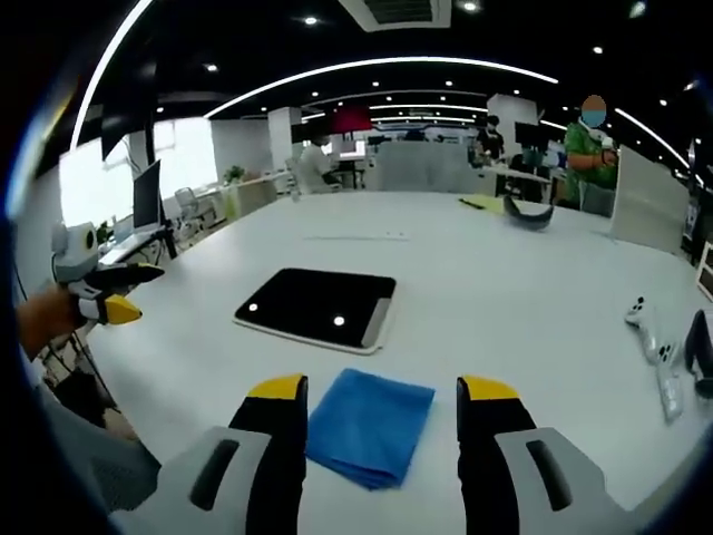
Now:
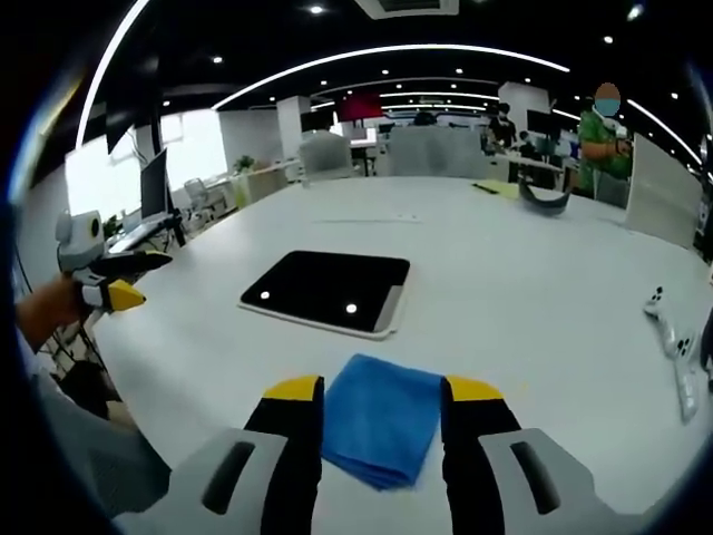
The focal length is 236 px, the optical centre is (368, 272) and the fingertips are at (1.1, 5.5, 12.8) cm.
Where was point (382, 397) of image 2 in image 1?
[371, 407]
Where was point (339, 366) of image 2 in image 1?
[329, 379]
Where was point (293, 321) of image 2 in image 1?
[285, 337]
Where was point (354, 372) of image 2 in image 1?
[344, 385]
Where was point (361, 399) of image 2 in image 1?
[351, 409]
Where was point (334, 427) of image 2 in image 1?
[326, 433]
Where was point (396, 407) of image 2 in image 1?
[384, 416]
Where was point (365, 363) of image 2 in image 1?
[354, 377]
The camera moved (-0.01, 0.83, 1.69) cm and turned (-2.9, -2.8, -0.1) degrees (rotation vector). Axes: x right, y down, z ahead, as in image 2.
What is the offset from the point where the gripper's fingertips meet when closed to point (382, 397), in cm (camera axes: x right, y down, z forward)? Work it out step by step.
Same point in image 1: (371, 407)
Lens distortion: too large to triangulate
Depth by eye ≈ 17.1 cm
Right of the camera ≈ 1.2 cm
Down from the camera ≈ 10.0 cm
Offset = (right, down, depth) - fingertips = (1.2, 10.0, 17.1) - (1.1, 5.5, 12.8) = (0.1, 4.5, 4.3) cm
Would closing now pinch that exact spot? no
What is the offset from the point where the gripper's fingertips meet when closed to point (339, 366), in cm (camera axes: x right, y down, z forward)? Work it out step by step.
Same point in image 1: (329, 379)
Lens distortion: small
With the camera's turn undone = (329, 379) rotated by (2.9, 2.8, 0.1) degrees = (341, 364)
Disparity in x = 341 - 339 = 2 px, too small to triangulate
Depth by eye ≈ 22.0 cm
Right of the camera ≈ -2.9 cm
Down from the camera ≈ 9.3 cm
Offset = (right, down, depth) - fingertips = (-2.9, 9.3, 22.0) - (1.1, 5.5, 12.8) = (-4.0, 3.8, 9.2) cm
Would closing now pinch that exact spot? no
